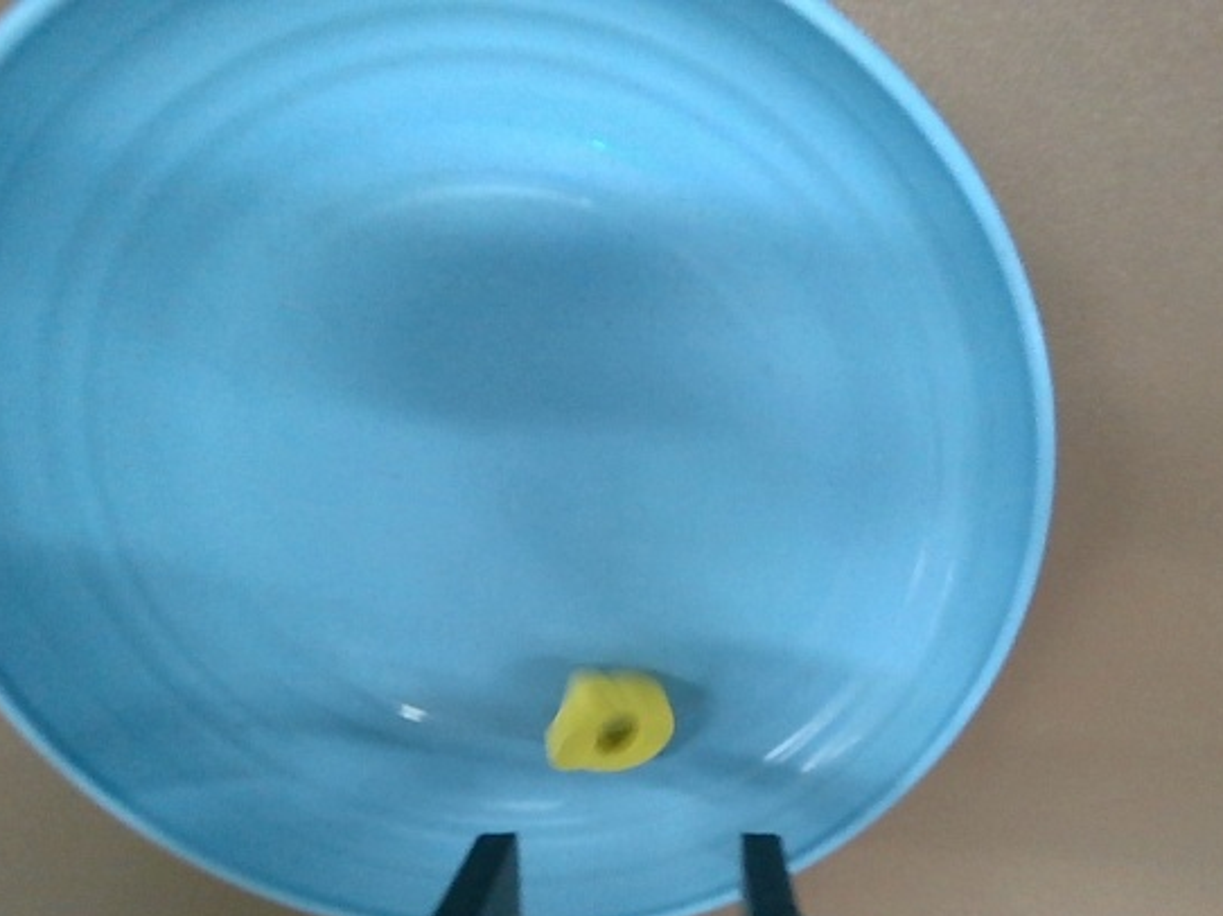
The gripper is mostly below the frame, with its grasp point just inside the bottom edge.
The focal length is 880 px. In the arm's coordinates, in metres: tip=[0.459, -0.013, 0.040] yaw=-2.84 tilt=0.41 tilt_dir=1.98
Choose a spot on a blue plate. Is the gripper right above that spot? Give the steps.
Blue plate: at (520, 341)
Spot straight below the gripper: (626, 756)
Offset right in the picture: about -0.016 m
Offset up in the picture: about 0.090 m
Picture right, in the arm's axes = (cos(yaw), sin(yaw)) = (cos(-2.84), sin(-2.84)) = (-0.955, -0.297)
Picture up, in the arm's axes = (-sin(yaw), cos(yaw)) = (0.297, -0.955)
Move = offset right * picture right + offset up * picture up = -0.016 * (-0.955, -0.297) + 0.090 * (0.297, -0.955) = (0.042, -0.081) m
Target = tip + move = (0.459, -0.013) + (0.042, -0.081) = (0.501, -0.094) m
Length of the move = sqrt(0.042^2 + (-0.081)^2) = 0.091 m
Lined up (within 0.02 m)? 0.091 >= 0.02, so no
